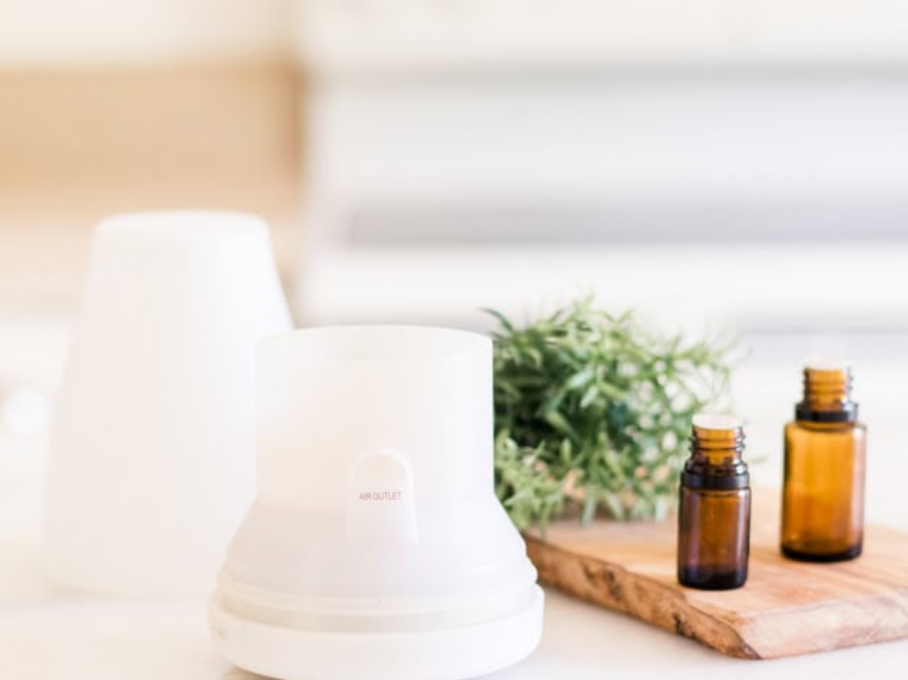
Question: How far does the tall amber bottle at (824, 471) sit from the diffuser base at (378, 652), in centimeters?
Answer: 19.5 centimeters

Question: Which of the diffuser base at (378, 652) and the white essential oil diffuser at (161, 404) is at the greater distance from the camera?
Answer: the white essential oil diffuser

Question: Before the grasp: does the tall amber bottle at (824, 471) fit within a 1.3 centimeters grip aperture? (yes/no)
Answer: no

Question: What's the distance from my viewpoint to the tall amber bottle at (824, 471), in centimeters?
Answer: 79.9 centimeters

